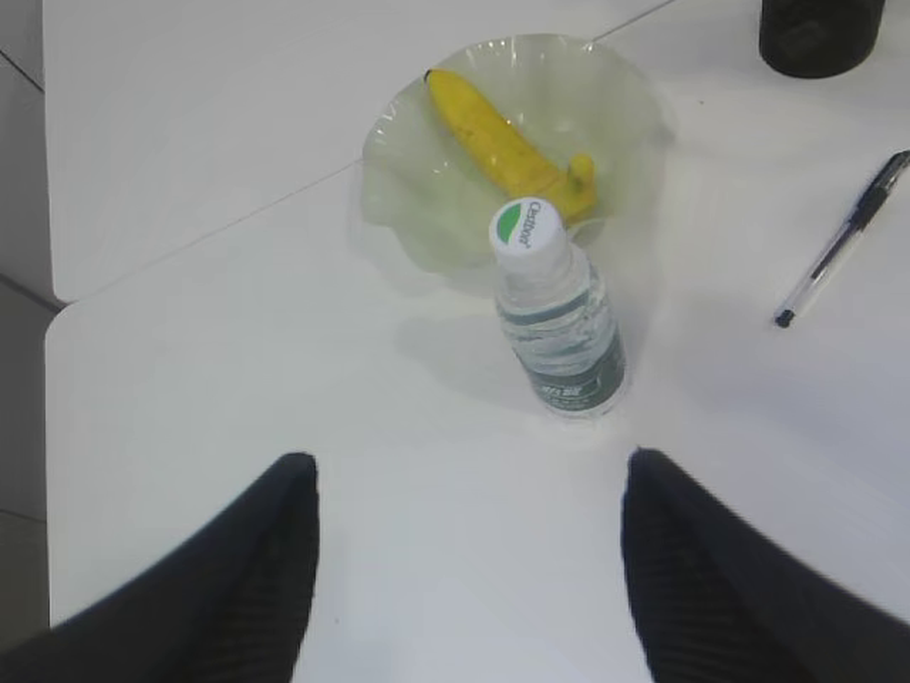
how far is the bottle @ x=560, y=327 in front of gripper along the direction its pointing The bottle @ x=560, y=327: 21.5 centimeters.
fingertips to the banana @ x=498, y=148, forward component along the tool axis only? That'd be 42.2 centimeters.
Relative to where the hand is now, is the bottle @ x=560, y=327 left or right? My answer: right.
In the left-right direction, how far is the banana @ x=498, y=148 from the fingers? Roughly 2.6 centimeters right for the banana @ x=498, y=148.
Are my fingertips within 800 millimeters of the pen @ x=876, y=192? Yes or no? yes
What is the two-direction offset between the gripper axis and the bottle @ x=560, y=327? You'd move 4.7 centimeters right and 5.4 centimeters down.
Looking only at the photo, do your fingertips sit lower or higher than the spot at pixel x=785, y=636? The fingertips are higher in the photo.
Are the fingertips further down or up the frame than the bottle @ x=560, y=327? The fingertips are further down in the frame.
